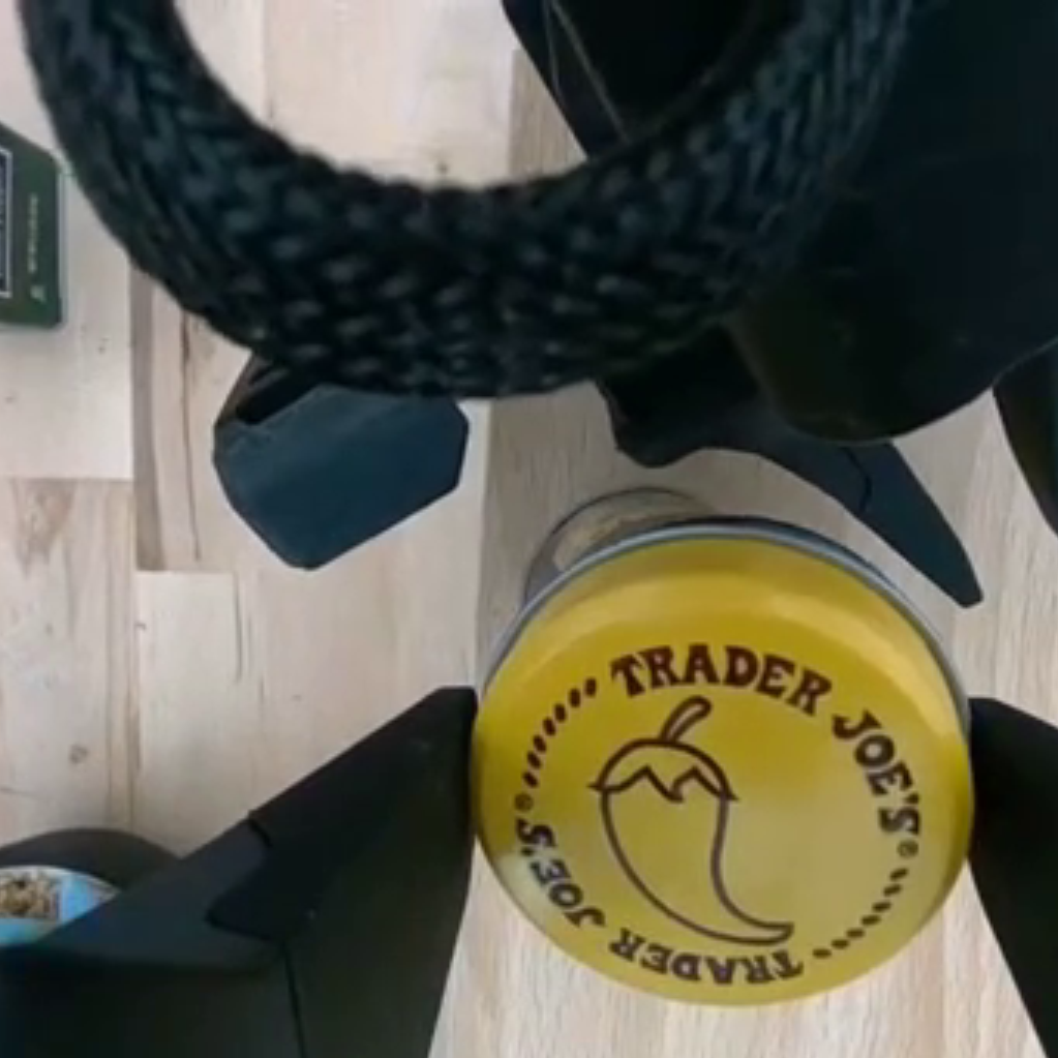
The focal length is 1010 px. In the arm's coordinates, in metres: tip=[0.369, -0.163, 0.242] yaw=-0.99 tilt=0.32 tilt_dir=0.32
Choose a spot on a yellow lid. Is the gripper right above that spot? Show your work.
Yellow lid: pixel (727, 777)
Spot straight below the gripper: (724, 735)
Offset right in the picture ≈ -0.003 m
Offset up in the picture ≈ -0.001 m
Picture right, in the arm's axes = (cos(yaw), sin(yaw)) = (cos(-0.99), sin(-0.99)) = (0.549, -0.836)
Picture up, in the arm's axes = (-sin(yaw), cos(yaw)) = (0.836, 0.549)
Move = offset right × picture right + offset up × picture up = -0.003 × (0.549, -0.836) + (-0.001) × (0.836, 0.549) = (-0.002, 0.002) m
Goal = tip + move = (0.369, -0.163) + (-0.002, 0.002) = (0.367, -0.161) m
Length of the move = √((-0.002)² + 0.002²) = 0.003 m
Lined up (within 0.02 m)? 0.003 < 0.02, so yes
